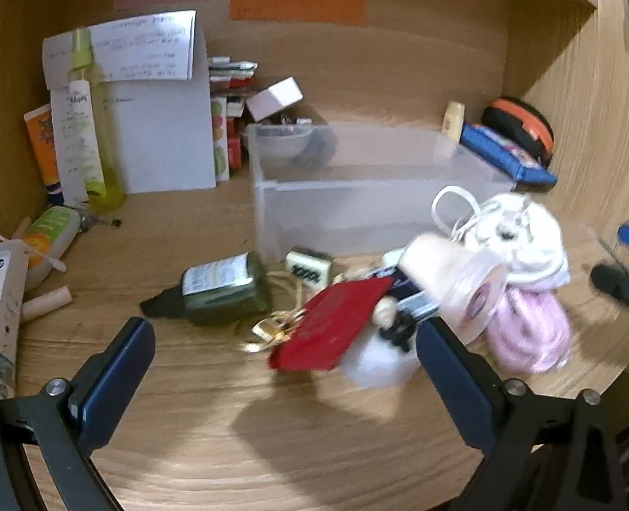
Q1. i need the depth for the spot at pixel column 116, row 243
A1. 10.6 in

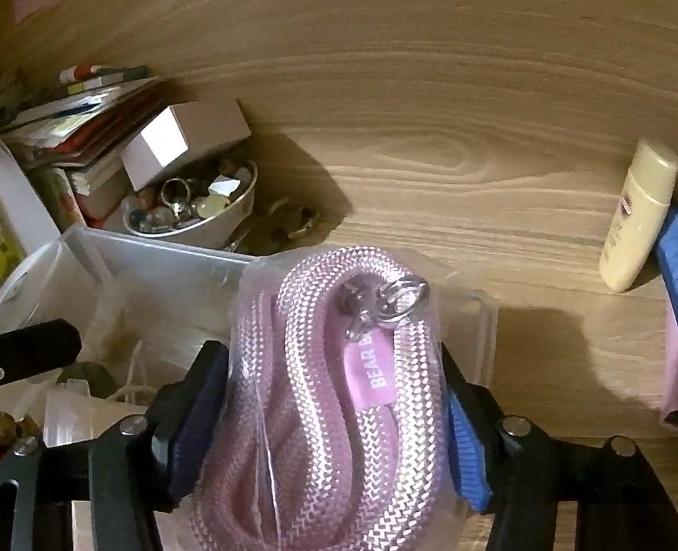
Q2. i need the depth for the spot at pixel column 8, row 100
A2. 11.0 in

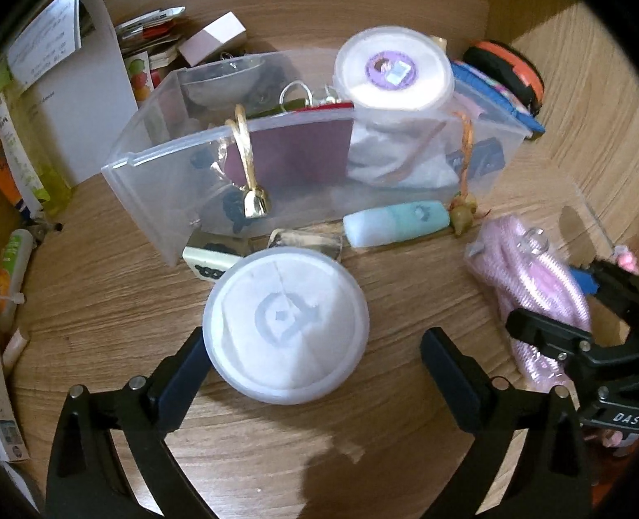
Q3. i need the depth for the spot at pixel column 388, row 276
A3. 5.4 in

